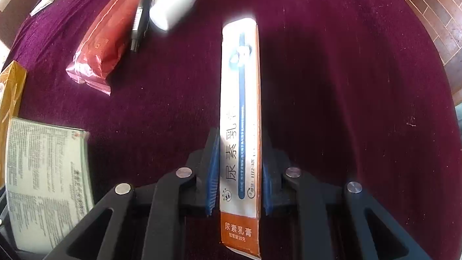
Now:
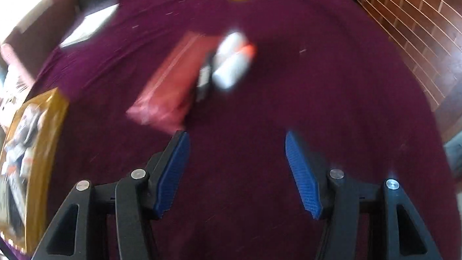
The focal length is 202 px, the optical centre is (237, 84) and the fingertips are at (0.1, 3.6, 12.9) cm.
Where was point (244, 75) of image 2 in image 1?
[187, 15]
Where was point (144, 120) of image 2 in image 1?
[78, 80]
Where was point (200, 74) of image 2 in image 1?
[136, 17]
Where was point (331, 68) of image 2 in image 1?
[309, 3]
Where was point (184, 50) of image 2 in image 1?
out of view
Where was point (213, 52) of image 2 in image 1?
out of view
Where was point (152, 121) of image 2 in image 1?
[83, 79]
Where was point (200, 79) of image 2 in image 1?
[136, 23]
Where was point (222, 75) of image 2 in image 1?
[157, 16]
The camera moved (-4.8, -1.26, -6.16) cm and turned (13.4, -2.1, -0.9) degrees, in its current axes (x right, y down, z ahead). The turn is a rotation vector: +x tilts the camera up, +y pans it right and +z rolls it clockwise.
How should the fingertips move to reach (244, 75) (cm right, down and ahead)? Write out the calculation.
In image 1: (187, 15)
Lens distortion: small
With the camera's turn undone = (187, 15) rotated by (-13.4, 2.1, 0.9) degrees = (198, 64)
Shift in x = 198 - 244 = -46 px
Pixels from centre = 198 - 237 = -39 px
Depth = (focal length * move right - pixels from centre * move ahead) / shift = (202 * (-4.8) - (-39) * (-6.16)) / (-46) = (-969.6 - 240.24) / (-46) = -1209.84 / (-46) = 26.3 cm
Right of the camera = (x - centre x) * depth / focal length = (244 - 237) * 26.3 / 202 = 0.9 cm
Down from the camera = (y - centre y) * depth / focal length = (75 - 84) * 26.3 / 202 = -1.2 cm
From the fingertips = (right, down, depth) - fingertips = (0.9, -1.2, 26.3) - (0.1, 3.6, 12.9) = (0.8, -4.8, 13.4) cm
Between the fingers? no
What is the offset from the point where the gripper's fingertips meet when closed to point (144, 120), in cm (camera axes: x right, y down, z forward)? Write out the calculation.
In image 1: (78, 80)
Lens distortion: too large to triangulate
Estimated depth: about 23.2 cm
Right of the camera: about -11.6 cm
Down from the camera: about 4.6 cm
From the fingertips = (right, down, depth) - fingertips = (-11.6, 4.6, 23.2) - (0.1, 3.6, 12.9) = (-11.7, 1.0, 10.3) cm
Between the fingers? no
